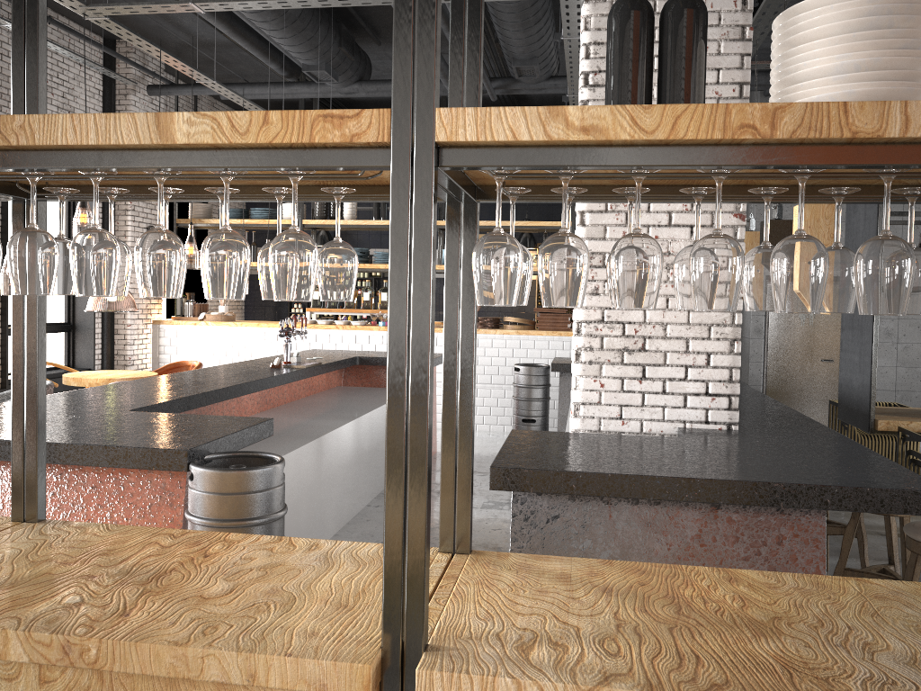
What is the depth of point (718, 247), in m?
1.447
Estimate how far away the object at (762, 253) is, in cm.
175.7
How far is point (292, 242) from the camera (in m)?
1.577
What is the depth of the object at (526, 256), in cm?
184.5
